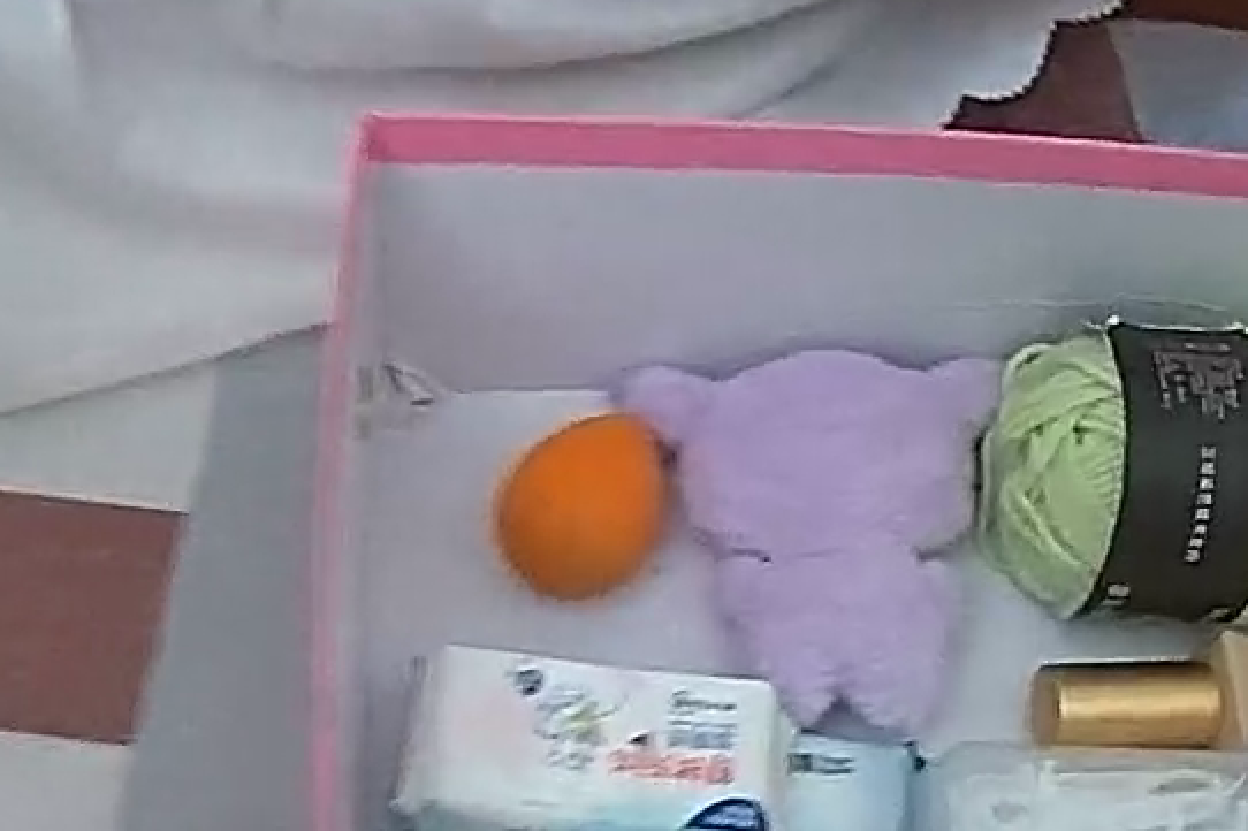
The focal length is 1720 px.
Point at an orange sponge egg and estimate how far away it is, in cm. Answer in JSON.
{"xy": [590, 502], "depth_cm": 41.7}
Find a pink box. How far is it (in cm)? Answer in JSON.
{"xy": [514, 263], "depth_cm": 41.3}
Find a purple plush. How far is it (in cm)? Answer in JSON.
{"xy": [820, 470], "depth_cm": 42.8}
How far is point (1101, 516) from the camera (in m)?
0.411
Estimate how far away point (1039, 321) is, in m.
0.449
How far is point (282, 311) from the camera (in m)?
0.448
